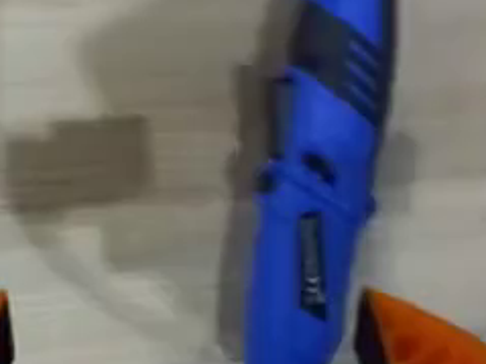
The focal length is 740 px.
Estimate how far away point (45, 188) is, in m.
0.348
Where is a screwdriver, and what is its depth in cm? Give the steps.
Position in the image: (328, 98)
Opposite edges: (257, 179), (372, 197)
Apparent span = sqrt((372 - 257)^2 + (197 - 179)^2) = 116 px
Physical span ≈ 5.0 cm
Depth = focal length * physical span / apparent span = 740 * 5.0 / 116 = 31.9 cm
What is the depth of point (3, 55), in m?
0.327
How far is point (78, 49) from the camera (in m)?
0.329
